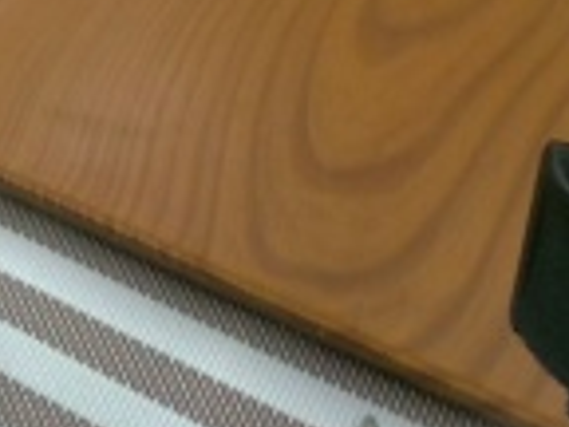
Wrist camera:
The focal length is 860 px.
| measured depth of the spot at pixel x=472, y=258 | 0.217 m |
| the spot at pixel x=452, y=373 to the spot at pixel x=472, y=258 straight line | 0.035 m |
| the spot at pixel x=452, y=373 distance to camera | 0.193 m |
